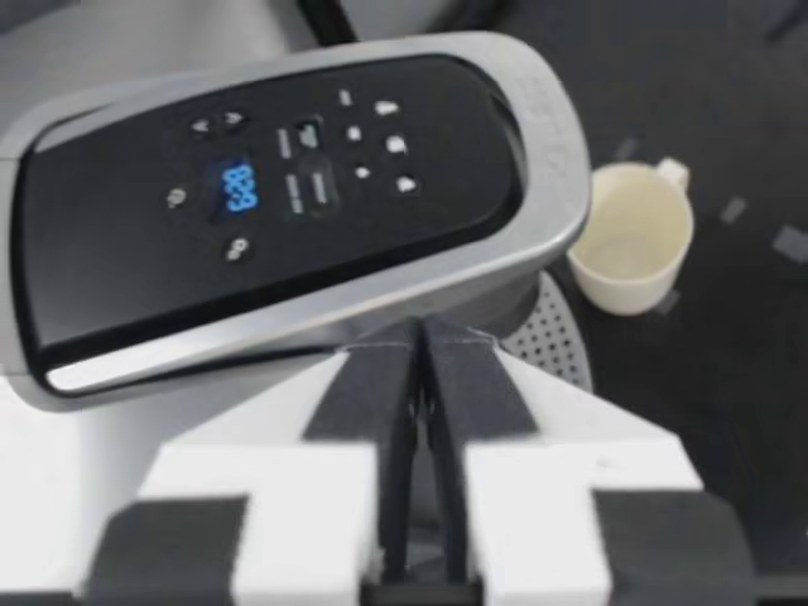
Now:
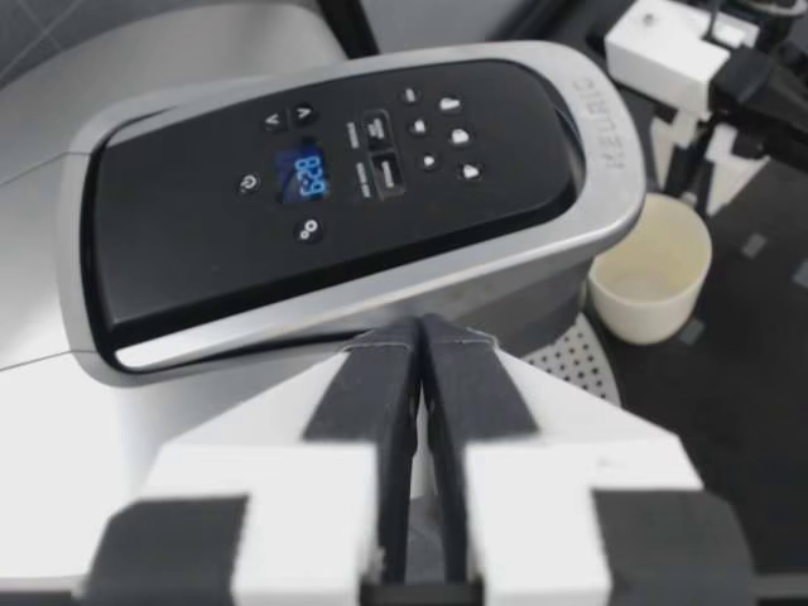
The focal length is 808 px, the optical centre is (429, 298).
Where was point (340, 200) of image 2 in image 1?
[270, 216]
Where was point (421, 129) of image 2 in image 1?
[355, 136]
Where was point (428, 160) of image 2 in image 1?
[362, 172]
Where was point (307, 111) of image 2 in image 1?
[236, 116]
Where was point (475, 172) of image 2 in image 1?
[411, 185]
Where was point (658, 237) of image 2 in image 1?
[633, 205]
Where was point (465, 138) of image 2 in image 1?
[401, 146]
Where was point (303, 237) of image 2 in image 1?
[232, 258]
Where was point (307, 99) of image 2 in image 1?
[236, 102]
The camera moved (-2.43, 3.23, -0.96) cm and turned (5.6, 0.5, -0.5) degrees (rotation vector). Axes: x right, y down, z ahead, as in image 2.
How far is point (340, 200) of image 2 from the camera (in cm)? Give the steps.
Same point in image 1: (270, 216)
Lens distortion: small
Corrected for the turn = (270, 216) rotated by (-5.6, -0.5, 0.5) degrees = (264, 294)
Shift in y = 294 - 200 = 94 px
Pixels from centre = 294 - 298 = -4 px
Depth = (focal length * move down - pixels from centre * move ahead) / shift = (808 * 3.23 - (-4) * (-0.96)) / 94 = (2609.84 - 3.84) / 94 = 2606 / 94 = 27.7 cm
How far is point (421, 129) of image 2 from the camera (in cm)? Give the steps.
Same point in image 1: (355, 136)
Lens distortion: small
Corrected for the turn = (355, 136) rotated by (-5.6, -0.5, 0.5) degrees = (350, 216)
Shift in y = 216 - 129 = 87 px
Pixels from centre = 216 - 298 = -82 px
Depth = (focal length * move down - pixels from centre * move ahead) / shift = (808 * 3.23 - (-82) * (-0.96)) / 87 = (2609.84 - 78.72) / 87 = 2531.12 / 87 = 29.1 cm
